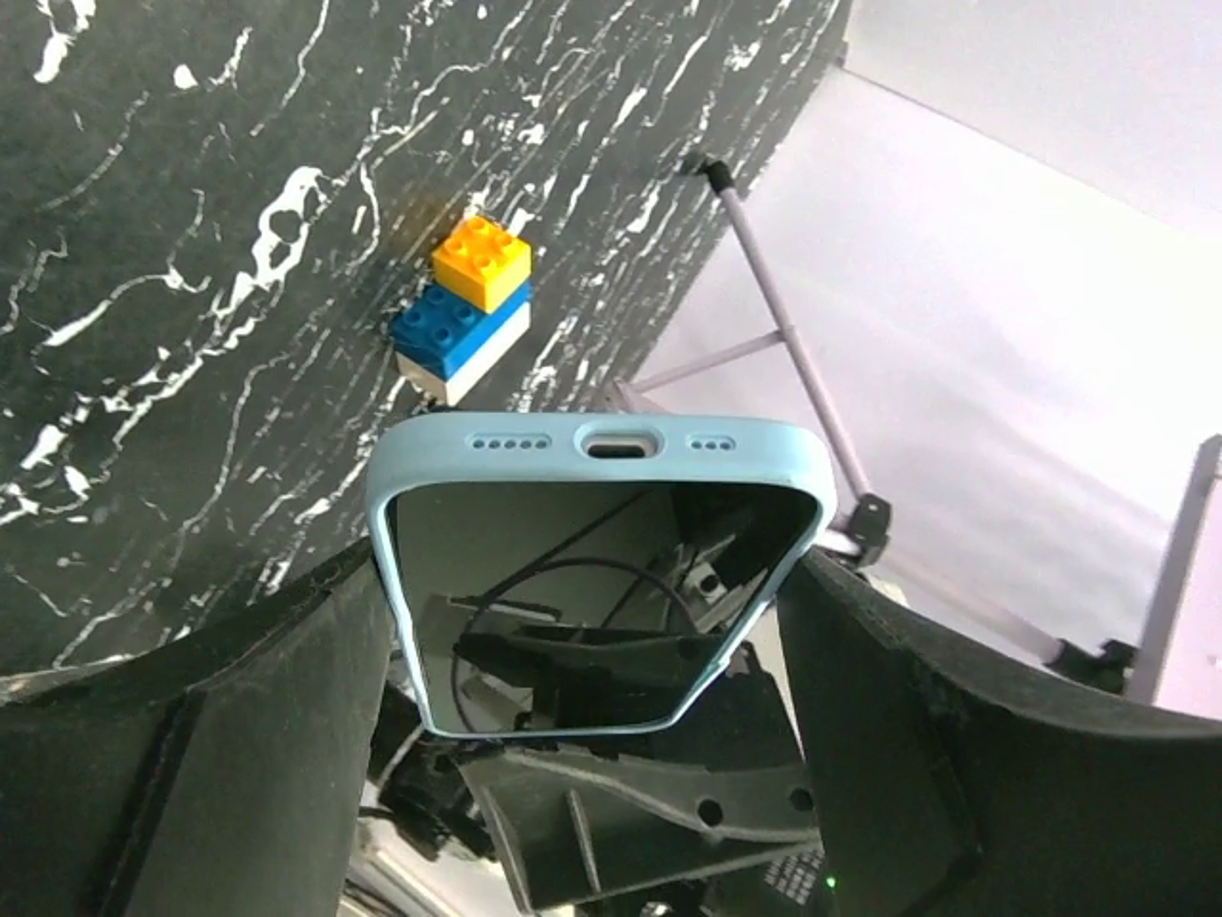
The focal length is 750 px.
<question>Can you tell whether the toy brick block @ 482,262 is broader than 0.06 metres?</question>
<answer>No</answer>
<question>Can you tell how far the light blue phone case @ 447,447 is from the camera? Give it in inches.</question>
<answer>4.3</answer>
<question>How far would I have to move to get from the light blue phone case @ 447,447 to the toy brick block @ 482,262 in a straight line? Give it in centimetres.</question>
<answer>23.8</answer>
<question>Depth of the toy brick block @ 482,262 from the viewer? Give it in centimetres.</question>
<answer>32.9</answer>
